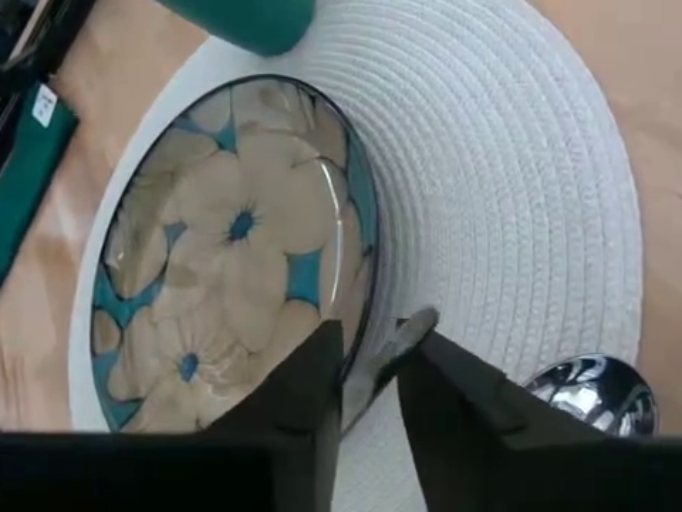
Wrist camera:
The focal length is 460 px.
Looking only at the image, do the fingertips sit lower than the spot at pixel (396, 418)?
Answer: no
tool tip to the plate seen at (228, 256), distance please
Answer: 15.8 cm
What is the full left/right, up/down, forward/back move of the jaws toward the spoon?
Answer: 6.9 cm to the right, then 2.7 cm down, then 1.3 cm forward
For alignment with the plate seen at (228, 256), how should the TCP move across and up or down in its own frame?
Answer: 6.3 cm to the left, then 3.2 cm down
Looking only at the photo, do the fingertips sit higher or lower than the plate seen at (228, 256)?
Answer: lower
